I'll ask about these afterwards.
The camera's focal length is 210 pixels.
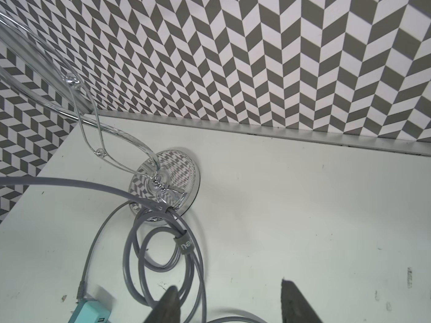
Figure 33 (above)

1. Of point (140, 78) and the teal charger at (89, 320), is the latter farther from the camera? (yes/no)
no
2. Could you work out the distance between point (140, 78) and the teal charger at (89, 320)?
15.8 inches
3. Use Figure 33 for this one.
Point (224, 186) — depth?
14.4 inches
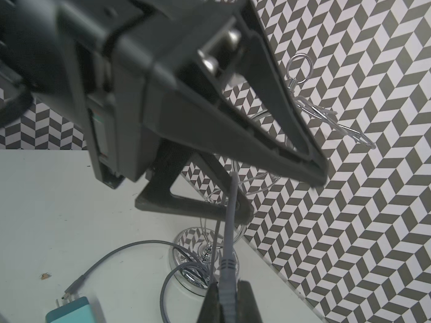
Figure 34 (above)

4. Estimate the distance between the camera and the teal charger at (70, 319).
8.9 inches
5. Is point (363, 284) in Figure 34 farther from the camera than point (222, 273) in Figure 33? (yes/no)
yes
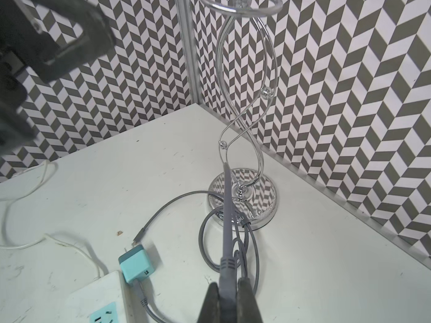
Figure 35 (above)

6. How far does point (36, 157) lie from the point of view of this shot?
21.8 inches
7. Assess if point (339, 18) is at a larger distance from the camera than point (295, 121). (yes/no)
no
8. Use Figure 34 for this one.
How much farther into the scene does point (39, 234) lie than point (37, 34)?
9.6 inches
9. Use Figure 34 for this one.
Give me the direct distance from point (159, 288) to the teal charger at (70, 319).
5.2 inches
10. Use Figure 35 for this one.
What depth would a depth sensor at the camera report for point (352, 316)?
11.2 inches
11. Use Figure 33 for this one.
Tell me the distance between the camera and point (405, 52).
8.9 inches
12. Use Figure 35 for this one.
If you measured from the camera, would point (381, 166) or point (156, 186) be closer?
point (381, 166)
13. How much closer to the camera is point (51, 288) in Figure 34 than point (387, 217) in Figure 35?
3.0 inches
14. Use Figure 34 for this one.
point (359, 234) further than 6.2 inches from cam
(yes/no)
yes
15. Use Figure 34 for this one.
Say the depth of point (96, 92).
2.9 inches
